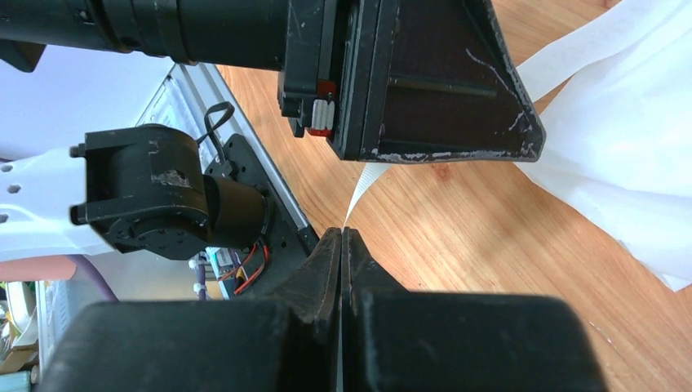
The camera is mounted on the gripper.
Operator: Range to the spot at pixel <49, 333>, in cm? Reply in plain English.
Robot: Looking through the camera, the spot at pixel <49, 333> is about 60.3cm away.
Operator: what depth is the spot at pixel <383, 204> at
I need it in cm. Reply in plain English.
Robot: From where the picture was taken, the spot at pixel <383, 204> is about 27.6cm away.
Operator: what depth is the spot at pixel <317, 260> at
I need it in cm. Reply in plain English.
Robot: From the lens, the spot at pixel <317, 260> is about 10.4cm away.
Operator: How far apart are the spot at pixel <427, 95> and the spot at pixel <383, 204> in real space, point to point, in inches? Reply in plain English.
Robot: Measured in 3D, the distance from the spot at pixel <427, 95> to the spot at pixel <383, 204> is 6.6in.
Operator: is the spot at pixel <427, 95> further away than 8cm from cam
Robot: yes
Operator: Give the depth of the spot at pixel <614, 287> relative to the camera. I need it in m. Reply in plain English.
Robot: The range from the camera to the spot at pixel <614, 287> is 0.186m.
